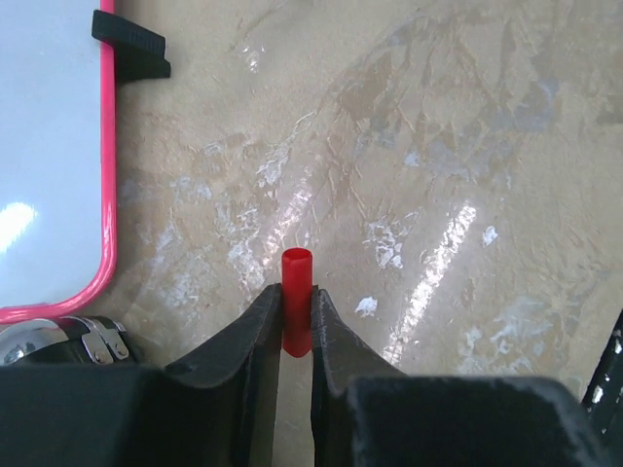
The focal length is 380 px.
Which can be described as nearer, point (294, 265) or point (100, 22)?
point (294, 265)

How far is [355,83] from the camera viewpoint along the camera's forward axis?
0.199m

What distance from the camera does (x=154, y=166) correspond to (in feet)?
0.630

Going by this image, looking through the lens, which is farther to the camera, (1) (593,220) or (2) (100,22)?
(1) (593,220)

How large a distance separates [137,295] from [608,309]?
22.6 centimetres

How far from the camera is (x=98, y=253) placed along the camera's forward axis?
16.0 centimetres

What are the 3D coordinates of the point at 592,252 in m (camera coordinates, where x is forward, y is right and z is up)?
(0.184, 0.135, -0.008)

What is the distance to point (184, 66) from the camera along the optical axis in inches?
7.91

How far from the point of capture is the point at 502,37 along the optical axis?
0.203 metres

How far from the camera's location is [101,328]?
0.500 ft

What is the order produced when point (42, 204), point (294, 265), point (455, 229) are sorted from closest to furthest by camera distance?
1. point (294, 265)
2. point (42, 204)
3. point (455, 229)

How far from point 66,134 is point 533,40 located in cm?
23.6

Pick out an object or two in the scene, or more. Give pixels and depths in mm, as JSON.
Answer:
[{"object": "red marker cap", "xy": [296, 302], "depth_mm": 135}]

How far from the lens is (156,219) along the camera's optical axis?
18.8cm

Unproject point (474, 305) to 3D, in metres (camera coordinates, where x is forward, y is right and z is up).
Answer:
(0.180, 0.075, -0.033)

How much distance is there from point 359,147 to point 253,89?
6.4cm

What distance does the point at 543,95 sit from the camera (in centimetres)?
19.7

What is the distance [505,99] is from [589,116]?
4.4 centimetres
